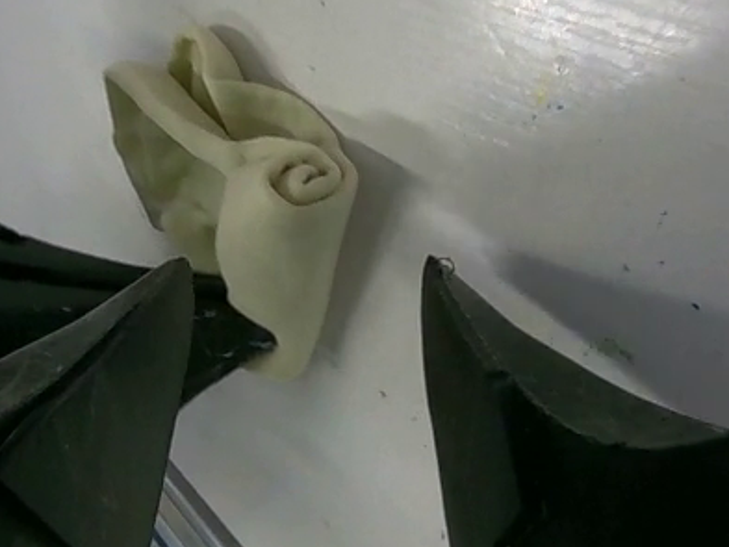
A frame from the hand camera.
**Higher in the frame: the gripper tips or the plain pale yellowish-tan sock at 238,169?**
In the frame, the plain pale yellowish-tan sock at 238,169 appears higher than the gripper tips.

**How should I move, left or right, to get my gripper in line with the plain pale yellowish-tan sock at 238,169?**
Left!

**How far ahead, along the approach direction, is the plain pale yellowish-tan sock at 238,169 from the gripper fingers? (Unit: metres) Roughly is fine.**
Something like 0.03 metres.

